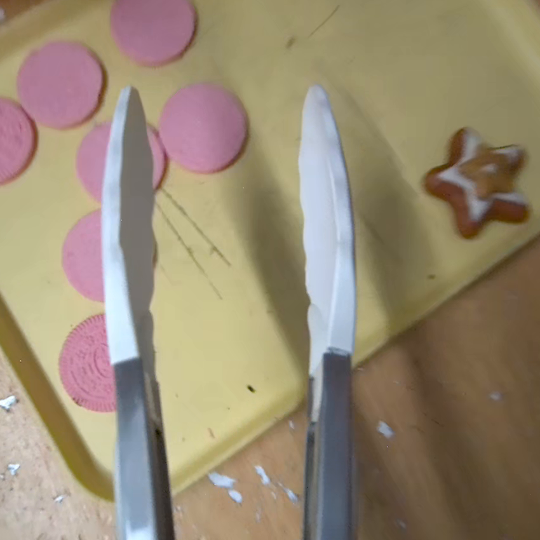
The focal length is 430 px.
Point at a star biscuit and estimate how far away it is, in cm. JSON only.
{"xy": [479, 178], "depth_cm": 20.2}
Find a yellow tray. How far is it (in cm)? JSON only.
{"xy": [405, 33], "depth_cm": 22.4}
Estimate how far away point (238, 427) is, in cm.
19.9
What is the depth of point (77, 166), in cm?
20.8
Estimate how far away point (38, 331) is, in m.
0.202
